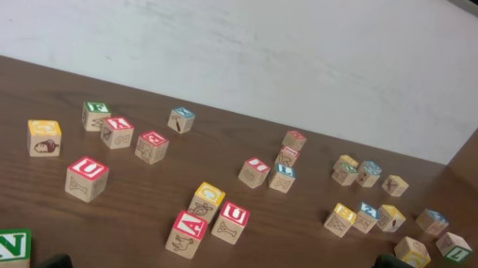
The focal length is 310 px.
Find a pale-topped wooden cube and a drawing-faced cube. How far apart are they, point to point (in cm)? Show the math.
Pale-topped wooden cube: at (44, 134), depth: about 33.4 cm
Drawing-faced cube: at (254, 171), depth: about 43.7 cm
Difference across the image: about 24.4 cm
Depth difference = 43.7 - 33.4 = 10.3 cm
Straight-line distance = sqrt(difference across the image^2 + depth difference^2) = sqrt(24.4^2 + 10.3^2) = 26.5 cm
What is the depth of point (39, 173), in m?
0.324
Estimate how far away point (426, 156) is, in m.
0.910
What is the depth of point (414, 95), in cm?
76.5
